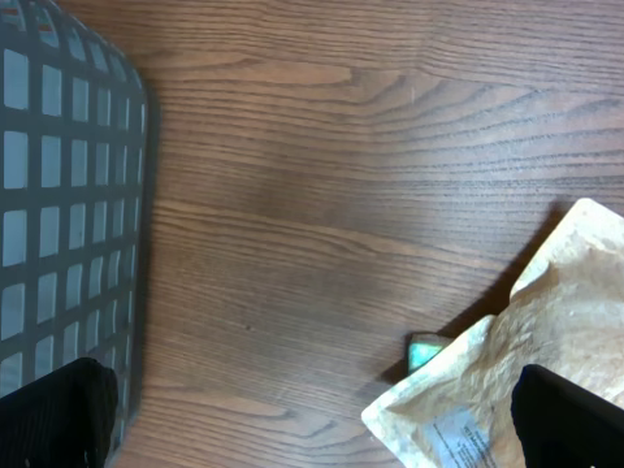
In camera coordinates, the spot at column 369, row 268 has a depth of 0.33 m.
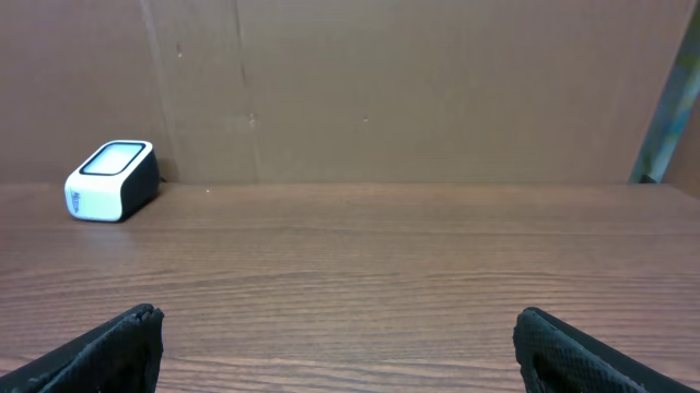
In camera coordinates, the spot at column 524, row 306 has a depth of 0.36 m.
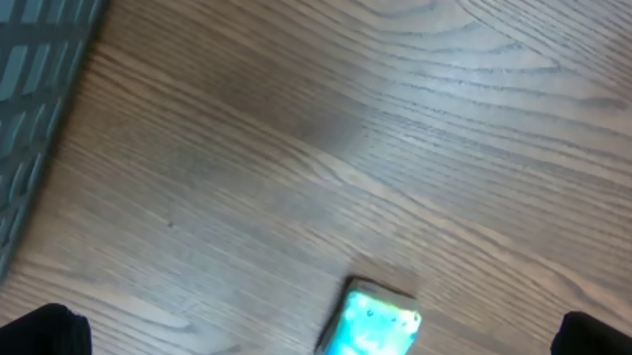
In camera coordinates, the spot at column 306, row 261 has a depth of 0.36 m.
